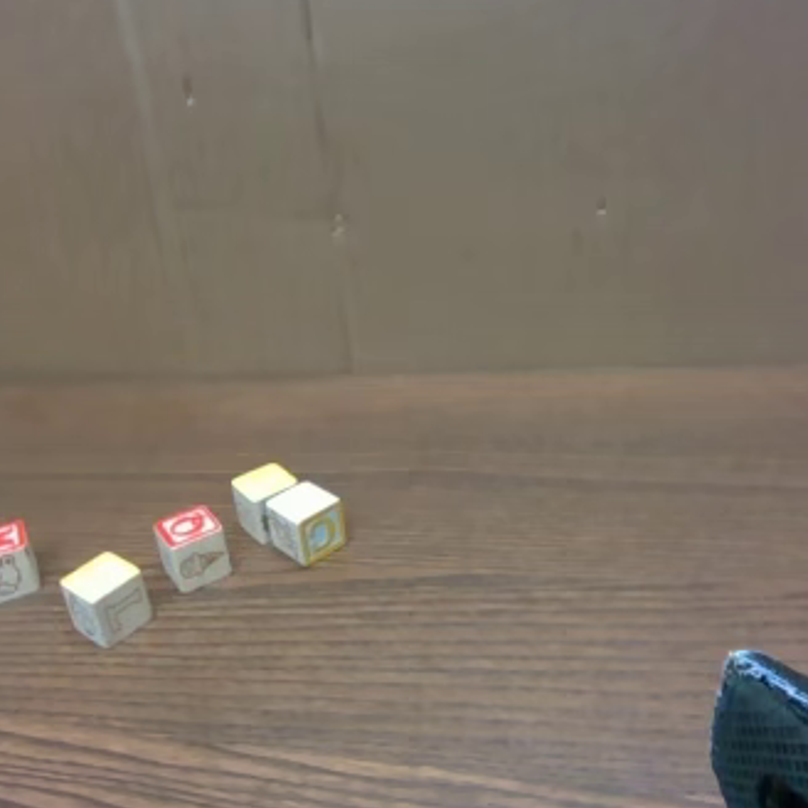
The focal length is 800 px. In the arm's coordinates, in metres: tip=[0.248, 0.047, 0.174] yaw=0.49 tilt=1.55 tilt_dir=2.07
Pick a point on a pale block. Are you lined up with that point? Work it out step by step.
Pale block: at (102, 587)
Where the gripper would land if lowered straight down: below the image
Offset right in the image ~ -0.133 m
Offset up in the image ~ 0.241 m
Image right, in the arm's axes = (cos(yaw), sin(yaw)) = (cos(0.49), sin(0.49)) = (0.882, 0.471)
Image up, in the arm's axes = (-sin(yaw), cos(yaw)) = (-0.471, 0.882)
Move = offset right * image right + offset up * image up = -0.133 * (0.882, 0.471) + 0.241 * (-0.471, 0.882) = (-0.231, 0.150) m
Goal = tip + move = (0.248, 0.047) + (-0.231, 0.150) = (0.017, 0.197) m
Distance to move = sqrt((-0.231)**2 + 0.150**2) = 0.275 m
Lined up (within 0.02 m)? 0.275 >= 0.02, so no
